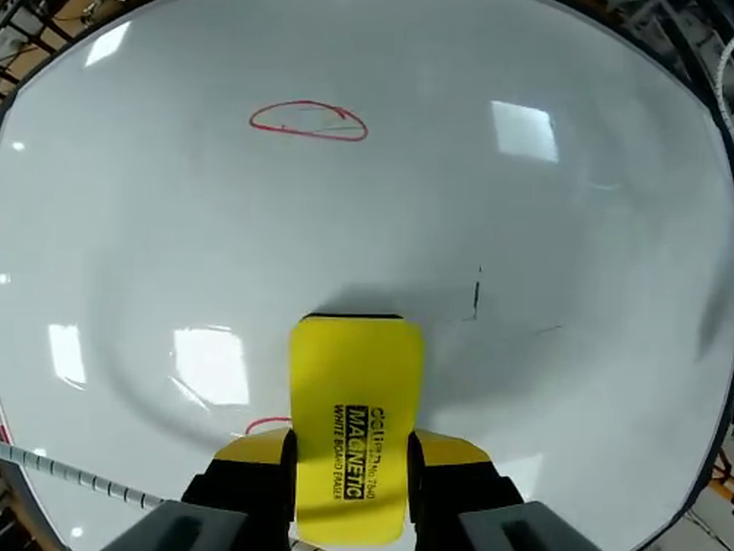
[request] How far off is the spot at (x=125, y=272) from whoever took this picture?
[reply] roughly 12.9 cm
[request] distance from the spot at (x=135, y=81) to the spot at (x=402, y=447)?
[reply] roughly 25.7 cm
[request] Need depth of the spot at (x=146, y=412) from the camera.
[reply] roughly 12.9 cm
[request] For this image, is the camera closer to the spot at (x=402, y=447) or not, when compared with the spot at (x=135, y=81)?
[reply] yes
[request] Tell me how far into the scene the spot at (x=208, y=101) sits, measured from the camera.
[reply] roughly 13.2 cm
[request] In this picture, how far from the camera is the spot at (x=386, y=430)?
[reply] roughly 10.0 cm
